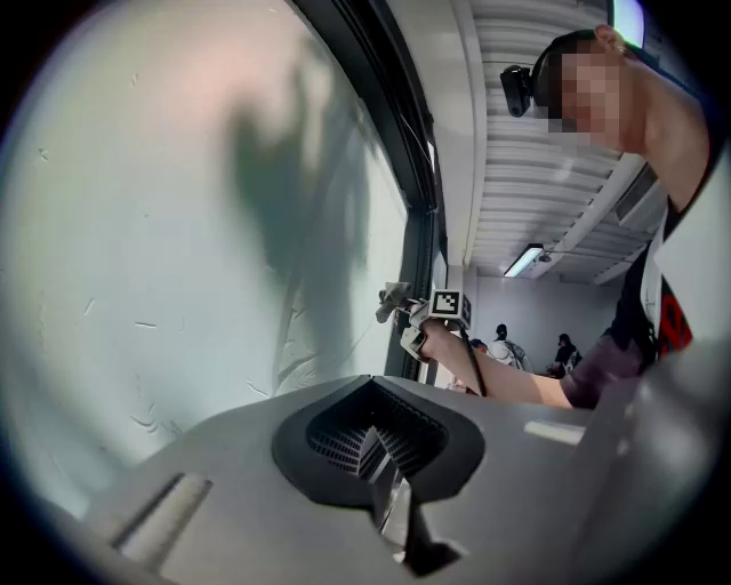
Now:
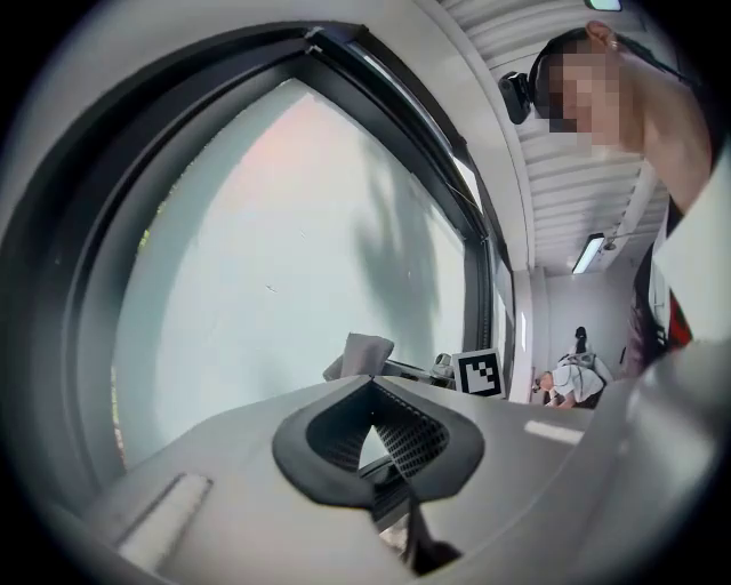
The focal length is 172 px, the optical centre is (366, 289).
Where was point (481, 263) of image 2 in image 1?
[424, 235]
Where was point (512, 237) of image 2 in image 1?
[454, 231]
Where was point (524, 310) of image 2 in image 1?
hidden
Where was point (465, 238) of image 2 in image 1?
[411, 205]
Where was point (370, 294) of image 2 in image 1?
[227, 201]
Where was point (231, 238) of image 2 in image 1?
out of view
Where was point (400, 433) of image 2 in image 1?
on the gripper
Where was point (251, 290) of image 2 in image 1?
out of view
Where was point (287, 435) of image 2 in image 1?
on the gripper
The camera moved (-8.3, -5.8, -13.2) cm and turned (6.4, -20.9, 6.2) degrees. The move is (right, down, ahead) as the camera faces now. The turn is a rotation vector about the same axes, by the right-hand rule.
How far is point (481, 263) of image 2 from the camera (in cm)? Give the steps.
Match in image 1: (424, 235)
Lens distortion: too large to triangulate
Depth by eye ≈ 61.5 cm
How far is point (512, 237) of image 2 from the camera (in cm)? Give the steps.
Match in image 1: (454, 231)
Lens distortion: too large to triangulate
Depth by eye ≈ 170.8 cm
